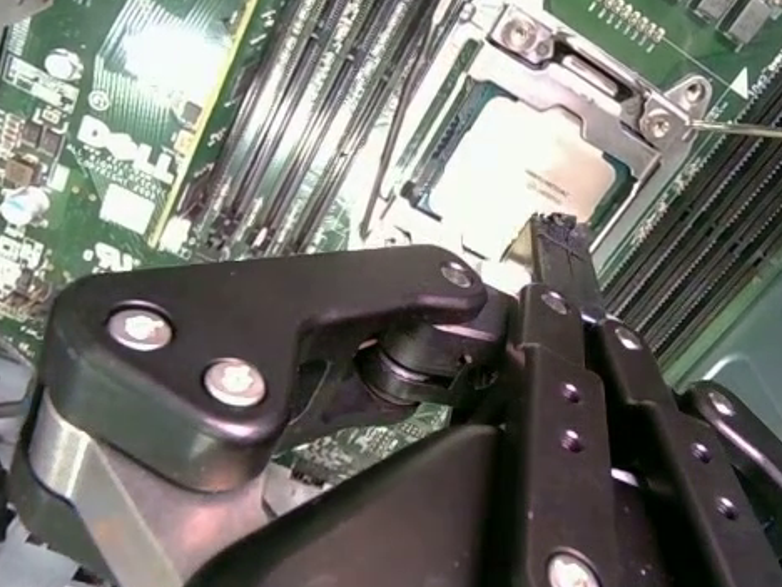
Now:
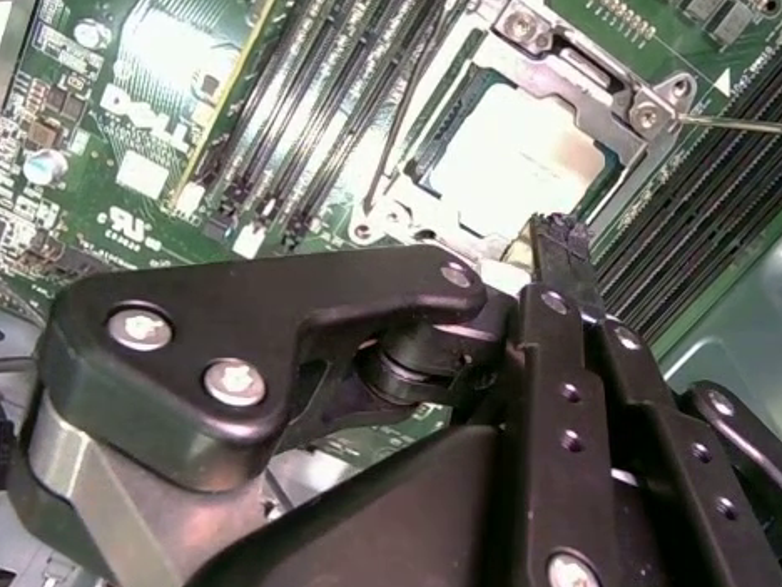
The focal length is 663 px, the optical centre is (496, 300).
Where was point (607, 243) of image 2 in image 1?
[621, 259]
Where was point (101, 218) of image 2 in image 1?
[87, 255]
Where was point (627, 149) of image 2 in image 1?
[639, 161]
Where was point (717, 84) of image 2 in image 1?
[734, 86]
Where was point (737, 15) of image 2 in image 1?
[754, 11]
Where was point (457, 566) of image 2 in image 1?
on the gripper
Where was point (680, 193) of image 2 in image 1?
[698, 204]
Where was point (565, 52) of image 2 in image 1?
[568, 60]
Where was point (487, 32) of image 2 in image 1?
[482, 42]
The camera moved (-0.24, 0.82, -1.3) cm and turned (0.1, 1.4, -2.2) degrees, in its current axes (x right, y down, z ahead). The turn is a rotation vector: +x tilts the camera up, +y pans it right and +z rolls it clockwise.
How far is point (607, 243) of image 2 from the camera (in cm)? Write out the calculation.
Match in image 1: (621, 259)
Lens distortion: small
Corrected for the turn = (621, 259) rotated by (-0.1, -1.4, 2.2) degrees = (606, 265)
Parallax in y = 265 - 243 = 22 px
Pixels from centre = 265 - 300 = -35 px
Depth = (focal length * move down - pixels from centre * move ahead) / parallax = (663 * 0.82 - (-35) * (-1.3)) / 22 = (543.66 - 45.5) / 22 = 498.16 / 22 = 22.6 cm
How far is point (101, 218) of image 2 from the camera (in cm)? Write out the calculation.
Match in image 1: (87, 255)
Lens distortion: small
Corrected for the turn = (87, 255) rotated by (-0.1, -1.4, 2.2) degrees = (66, 239)
Parallax in x = 66 - 101 = -35 px
Pixels from centre = 66 - 496 = -430 px
Depth = (focal length * move right - pixels from centre * move ahead) / parallax = (663 * (-0.24) - (-430) * (-1.3)) / (-35) = (-159.12 - 559) / (-35) = -718.12 / (-35) = 20.5 cm
